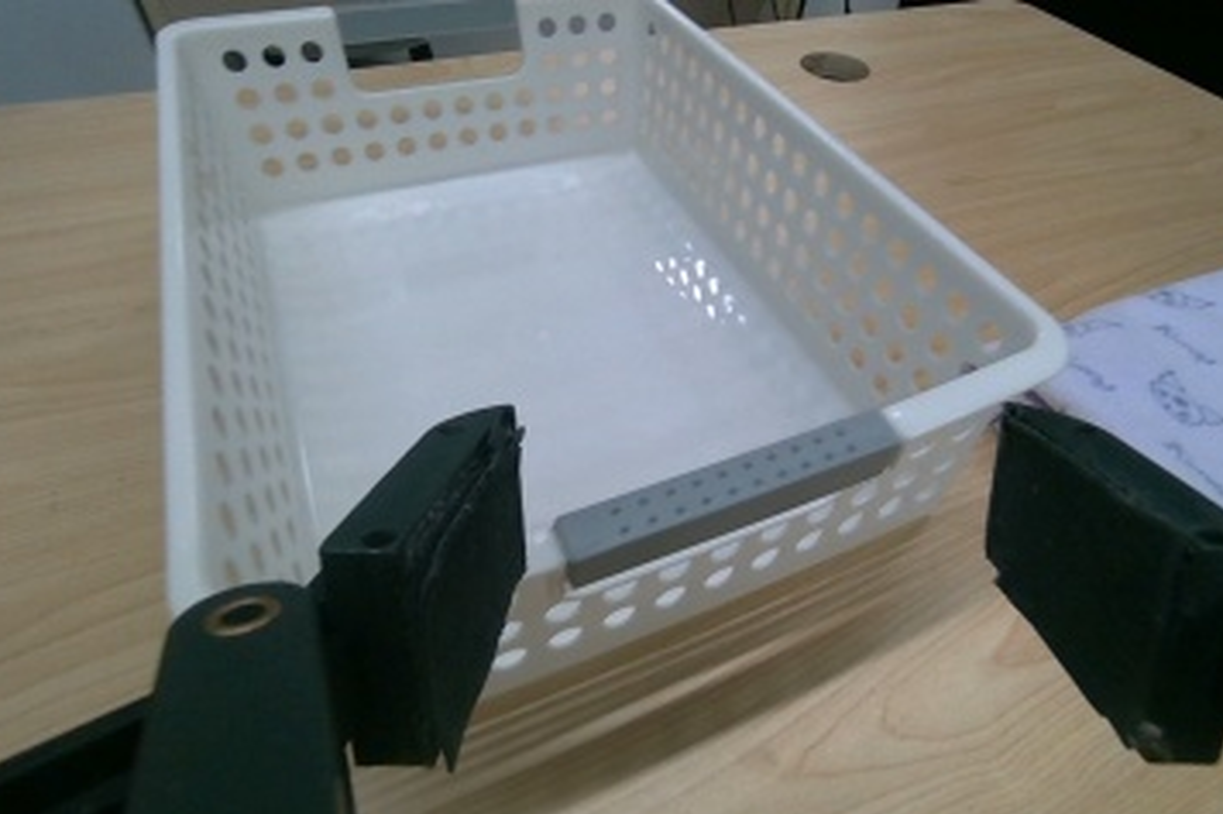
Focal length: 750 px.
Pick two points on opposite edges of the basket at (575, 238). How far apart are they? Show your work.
Physical span: about 21.8 cm
Edge pixels: (167, 354), (1060, 334)
Apparent span = sqrt((1060 - 167)^2 + (354 - 334)^2) = 893 px
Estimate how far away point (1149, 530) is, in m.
0.07
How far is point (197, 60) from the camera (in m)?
0.29
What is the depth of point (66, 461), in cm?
24.5
